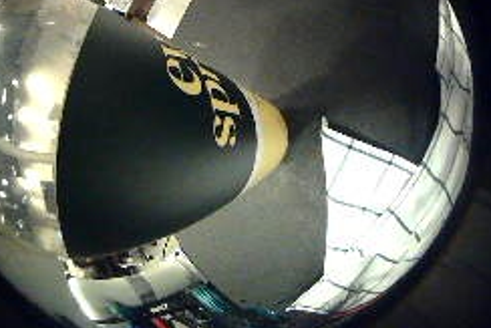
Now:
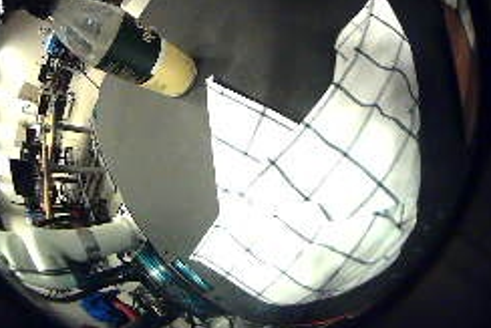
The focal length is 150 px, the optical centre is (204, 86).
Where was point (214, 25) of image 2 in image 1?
[297, 38]
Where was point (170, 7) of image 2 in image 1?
[217, 17]
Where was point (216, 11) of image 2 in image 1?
[293, 18]
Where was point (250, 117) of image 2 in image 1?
[378, 170]
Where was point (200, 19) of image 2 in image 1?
[272, 30]
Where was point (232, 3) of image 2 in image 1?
[313, 7]
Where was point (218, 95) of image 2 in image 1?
[341, 148]
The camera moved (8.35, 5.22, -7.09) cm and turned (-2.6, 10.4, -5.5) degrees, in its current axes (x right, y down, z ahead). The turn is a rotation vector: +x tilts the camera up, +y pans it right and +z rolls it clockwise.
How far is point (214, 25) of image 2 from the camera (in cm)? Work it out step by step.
In image 1: (297, 38)
Lens distortion: too large to triangulate
Estimated depth ≈ 27.4 cm
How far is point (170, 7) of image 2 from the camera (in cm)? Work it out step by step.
In image 1: (217, 17)
Lens distortion: too large to triangulate
Estimated depth ≈ 38.1 cm
